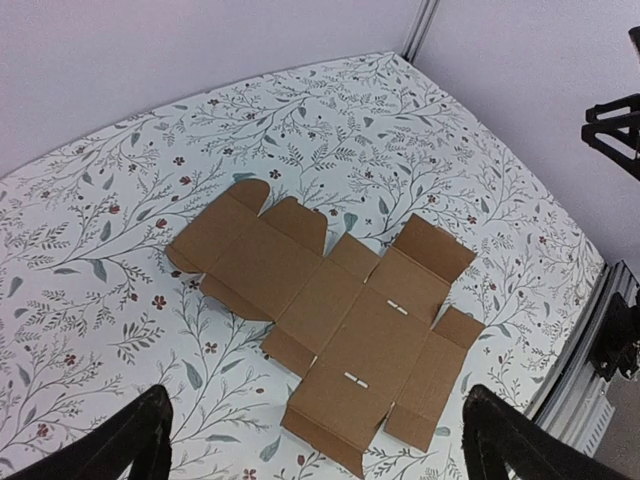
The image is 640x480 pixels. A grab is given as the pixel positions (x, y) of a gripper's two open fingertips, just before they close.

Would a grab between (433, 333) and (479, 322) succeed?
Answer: No

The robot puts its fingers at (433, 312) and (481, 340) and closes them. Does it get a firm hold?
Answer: Yes

